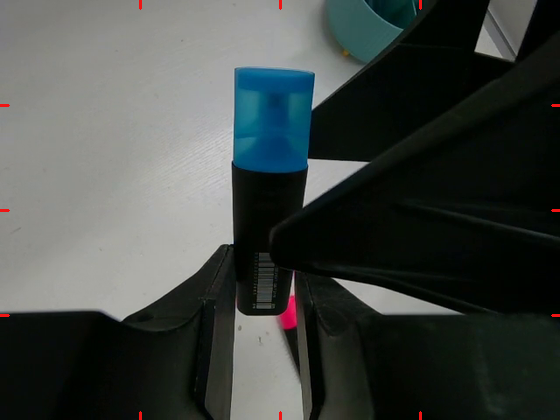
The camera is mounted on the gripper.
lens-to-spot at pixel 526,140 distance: 6.6 centimetres.
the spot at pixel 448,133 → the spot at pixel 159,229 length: 35.4 centimetres.
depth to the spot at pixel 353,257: 9.1 centimetres.
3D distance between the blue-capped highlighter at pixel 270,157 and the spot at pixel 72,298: 33.2 centimetres.
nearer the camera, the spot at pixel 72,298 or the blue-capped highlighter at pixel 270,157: The blue-capped highlighter at pixel 270,157.
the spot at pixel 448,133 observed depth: 7.1 centimetres.
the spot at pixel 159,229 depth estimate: 37.9 centimetres.
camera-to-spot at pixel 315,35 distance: 45.9 centimetres.
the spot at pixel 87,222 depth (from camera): 36.1 centimetres.
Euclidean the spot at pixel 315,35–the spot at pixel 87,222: 36.8 centimetres.
